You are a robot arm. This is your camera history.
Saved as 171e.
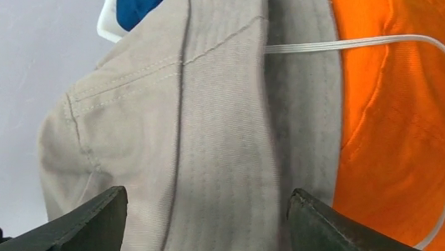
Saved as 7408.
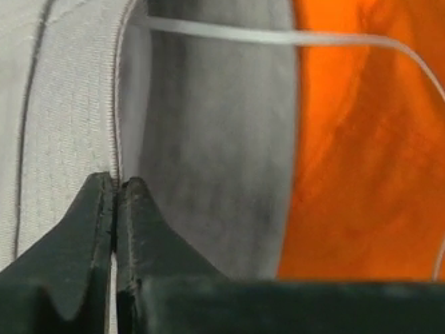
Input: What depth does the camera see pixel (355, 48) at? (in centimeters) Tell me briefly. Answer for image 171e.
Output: Close to 15.7 cm.
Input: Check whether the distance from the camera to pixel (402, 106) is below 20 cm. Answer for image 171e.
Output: yes
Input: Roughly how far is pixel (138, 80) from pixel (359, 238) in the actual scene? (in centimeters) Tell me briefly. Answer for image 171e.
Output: 13.0 cm
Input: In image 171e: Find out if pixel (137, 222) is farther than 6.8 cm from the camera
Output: yes
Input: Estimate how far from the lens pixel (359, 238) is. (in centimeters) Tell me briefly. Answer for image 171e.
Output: It's about 8.9 cm away.
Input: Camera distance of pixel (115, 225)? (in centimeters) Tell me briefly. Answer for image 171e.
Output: About 12.8 cm from the camera.
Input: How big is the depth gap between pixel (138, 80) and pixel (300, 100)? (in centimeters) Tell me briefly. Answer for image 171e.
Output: 2.4 cm farther.
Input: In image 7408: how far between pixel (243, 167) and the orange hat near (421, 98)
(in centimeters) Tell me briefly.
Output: Best guess: 7.0 cm.
